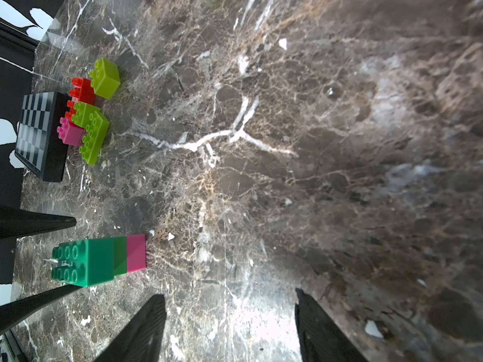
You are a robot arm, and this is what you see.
Input: To extend this photo's scene beyond the pink block located at (137, 240), continuing away from the gripper, should I add canvas on the left or right edge?
a) right
b) left
Output: b
Input: Taking x to grow rightward, would the offset dx = x_object - x_centre for the pink block located at (137, 240) be negative or positive?
a) positive
b) negative
Output: b
Input: Which way, left or right, should the robot turn its wrist to bring the green brick located at (105, 83) to the middle of the picture?
a) right
b) left
Output: b
